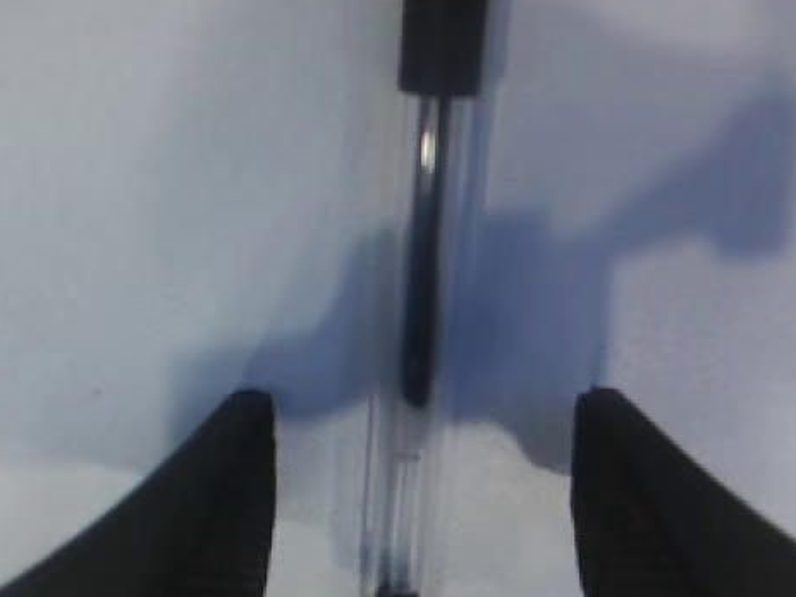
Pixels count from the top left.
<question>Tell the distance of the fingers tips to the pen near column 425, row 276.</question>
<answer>0.027 m.</answer>
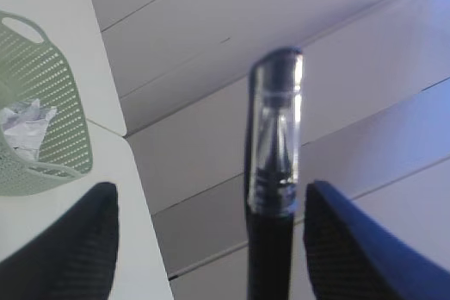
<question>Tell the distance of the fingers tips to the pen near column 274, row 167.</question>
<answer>0.038 m.</answer>
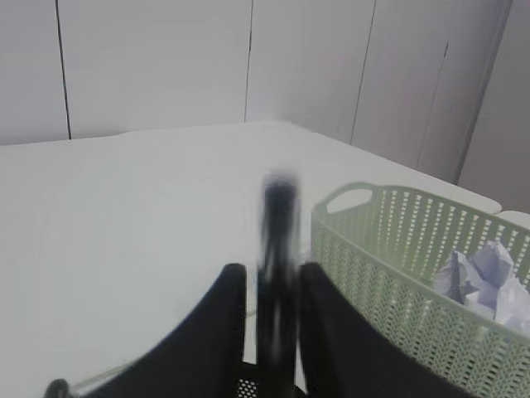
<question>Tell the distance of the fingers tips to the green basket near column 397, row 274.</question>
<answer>0.178 m.</answer>
